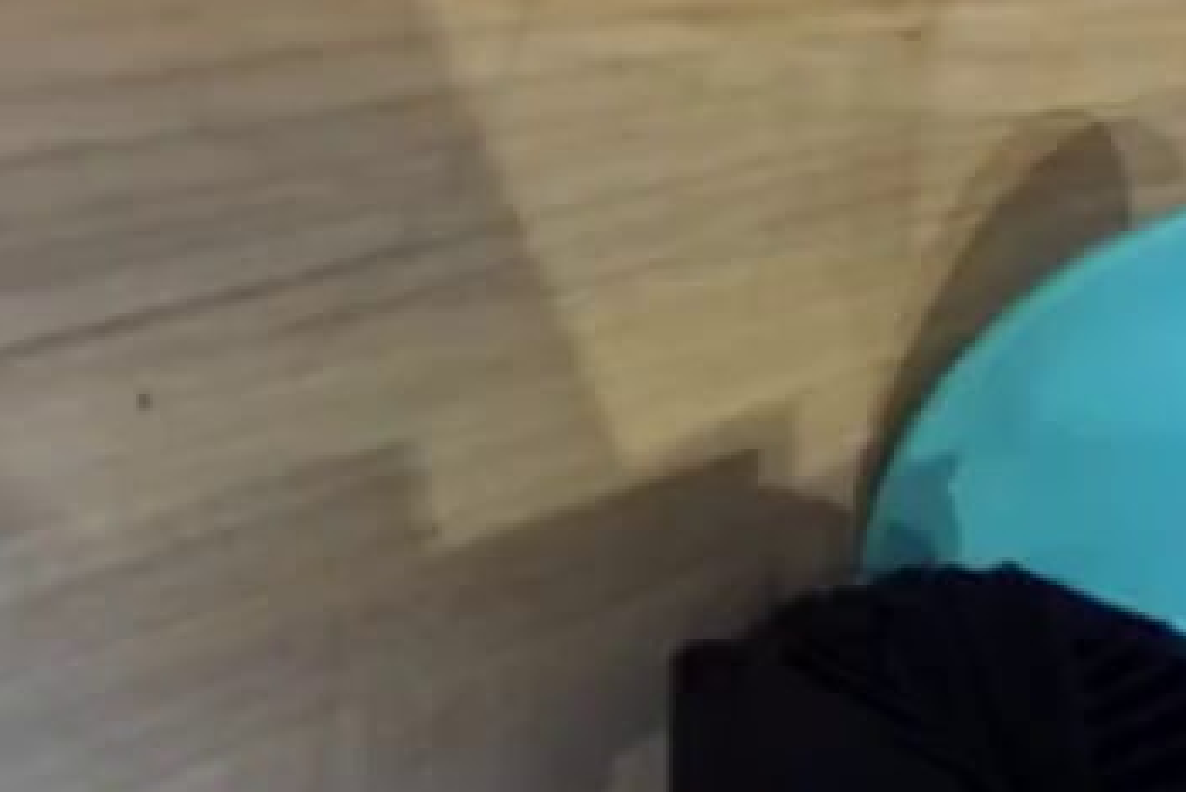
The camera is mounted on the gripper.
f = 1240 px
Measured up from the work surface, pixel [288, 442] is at 0.0 inches.
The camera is 4.1 inches above the work surface.
